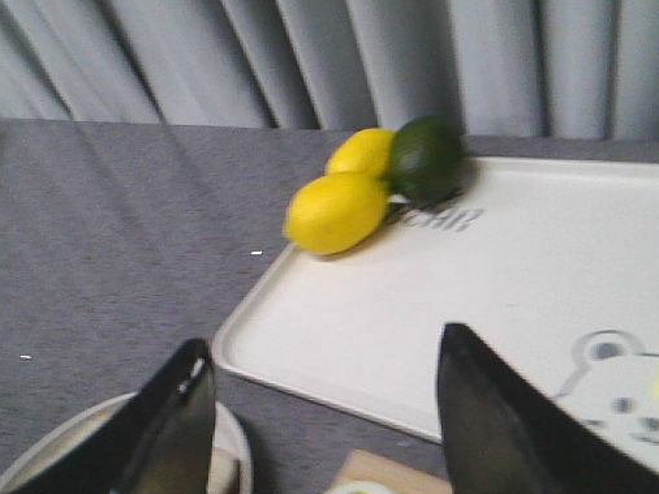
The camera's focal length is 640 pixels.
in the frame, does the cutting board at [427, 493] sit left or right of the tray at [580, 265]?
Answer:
Left.
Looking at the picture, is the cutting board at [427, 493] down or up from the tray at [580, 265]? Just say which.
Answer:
Down.
